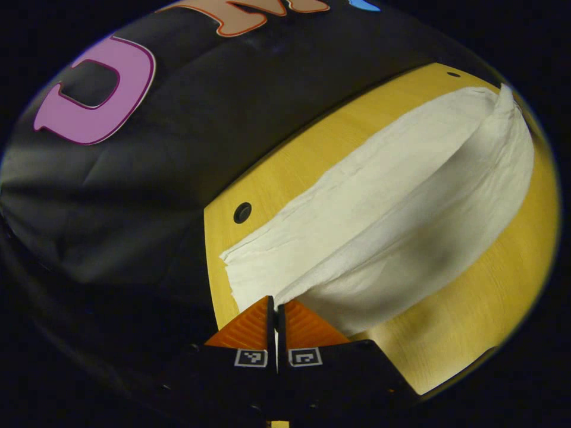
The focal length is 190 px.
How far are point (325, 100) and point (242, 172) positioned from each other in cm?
23.4

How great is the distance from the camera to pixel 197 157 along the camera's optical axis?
1.048 feet

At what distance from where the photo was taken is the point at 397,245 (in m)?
0.151

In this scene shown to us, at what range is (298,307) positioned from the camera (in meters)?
0.114

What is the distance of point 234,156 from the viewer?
0.343 metres

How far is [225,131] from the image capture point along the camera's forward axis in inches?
11.65

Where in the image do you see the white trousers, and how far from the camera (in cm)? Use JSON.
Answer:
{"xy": [395, 196], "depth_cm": 17.0}

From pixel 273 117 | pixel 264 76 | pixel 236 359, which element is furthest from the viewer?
pixel 273 117

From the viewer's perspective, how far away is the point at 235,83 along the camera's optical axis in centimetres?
22.5

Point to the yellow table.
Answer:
(489,308)

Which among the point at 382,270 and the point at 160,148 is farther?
the point at 160,148

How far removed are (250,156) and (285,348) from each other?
0.356 metres

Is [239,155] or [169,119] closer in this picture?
[169,119]

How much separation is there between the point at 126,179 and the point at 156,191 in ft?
0.254

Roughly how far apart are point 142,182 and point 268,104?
0.997 ft

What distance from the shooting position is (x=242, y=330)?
0.083 meters

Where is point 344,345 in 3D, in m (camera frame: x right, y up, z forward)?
(0.027, -0.064, 0.061)

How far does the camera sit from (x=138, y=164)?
0.279 m

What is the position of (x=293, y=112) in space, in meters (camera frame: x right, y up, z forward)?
(0.017, 0.205, 0.296)
